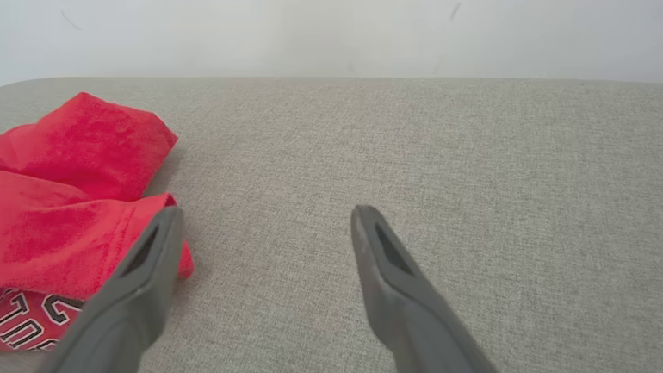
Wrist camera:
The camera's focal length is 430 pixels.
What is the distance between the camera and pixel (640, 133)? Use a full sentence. The scene depth at pixel (640, 133) is 25.7cm.
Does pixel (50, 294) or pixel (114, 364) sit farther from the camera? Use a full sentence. Of pixel (50, 294) and pixel (114, 364), the one with the larger depth is pixel (50, 294).
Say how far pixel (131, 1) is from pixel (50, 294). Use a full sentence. The actual distance between pixel (131, 1) and pixel (50, 294) is close to 47.7cm.
